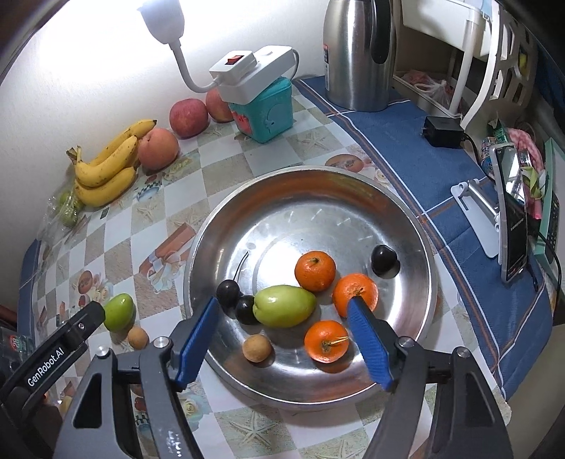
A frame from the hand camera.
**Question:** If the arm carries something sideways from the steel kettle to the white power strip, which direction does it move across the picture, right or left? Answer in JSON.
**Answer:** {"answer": "left"}

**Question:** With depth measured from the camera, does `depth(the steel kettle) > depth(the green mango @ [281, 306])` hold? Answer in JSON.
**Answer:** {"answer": "yes"}

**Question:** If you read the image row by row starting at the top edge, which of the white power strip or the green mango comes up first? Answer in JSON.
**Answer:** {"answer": "the white power strip"}

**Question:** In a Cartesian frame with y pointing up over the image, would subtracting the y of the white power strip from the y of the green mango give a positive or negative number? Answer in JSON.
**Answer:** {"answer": "negative"}

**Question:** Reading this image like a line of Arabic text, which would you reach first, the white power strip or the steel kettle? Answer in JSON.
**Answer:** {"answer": "the steel kettle"}

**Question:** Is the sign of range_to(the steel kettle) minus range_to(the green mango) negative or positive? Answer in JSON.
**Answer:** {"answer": "positive"}

